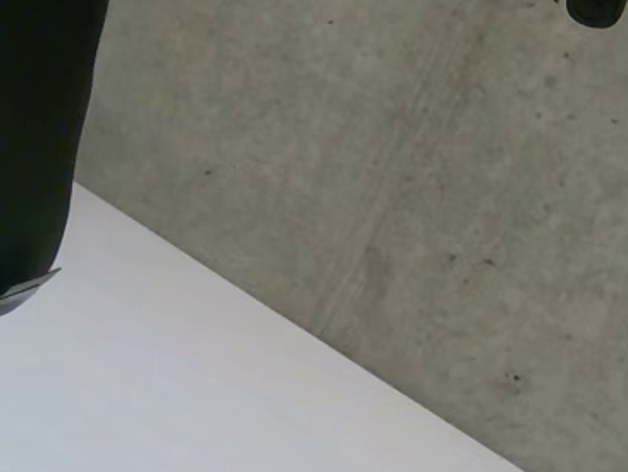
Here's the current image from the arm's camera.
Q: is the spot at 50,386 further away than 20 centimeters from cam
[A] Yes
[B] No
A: A
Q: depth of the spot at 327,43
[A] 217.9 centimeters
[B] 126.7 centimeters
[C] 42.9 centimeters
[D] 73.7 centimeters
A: D
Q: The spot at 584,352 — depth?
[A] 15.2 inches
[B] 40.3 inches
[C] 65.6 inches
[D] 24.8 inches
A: D
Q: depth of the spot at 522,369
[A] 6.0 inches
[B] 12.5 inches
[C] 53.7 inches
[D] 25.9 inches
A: D
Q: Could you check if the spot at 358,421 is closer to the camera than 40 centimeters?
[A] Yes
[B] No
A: B
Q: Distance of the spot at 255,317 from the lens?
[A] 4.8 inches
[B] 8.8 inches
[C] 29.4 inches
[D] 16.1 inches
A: C
